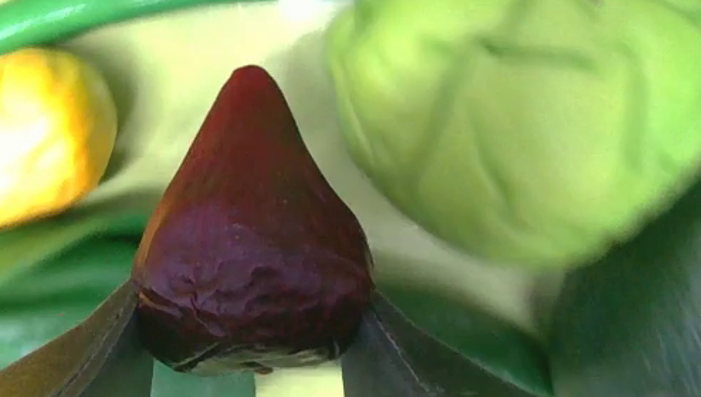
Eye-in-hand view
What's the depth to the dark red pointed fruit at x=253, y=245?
The camera is 11.1cm from the dark red pointed fruit at x=253, y=245.

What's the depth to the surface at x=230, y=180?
The camera is 11.6cm from the surface at x=230, y=180.

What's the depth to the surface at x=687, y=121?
The camera is 11.3cm from the surface at x=687, y=121.

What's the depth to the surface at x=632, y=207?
The camera is 11.8cm from the surface at x=632, y=207.

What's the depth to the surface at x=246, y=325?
The camera is 11.1cm from the surface at x=246, y=325.

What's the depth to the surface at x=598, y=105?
The camera is 11.1cm from the surface at x=598, y=105.

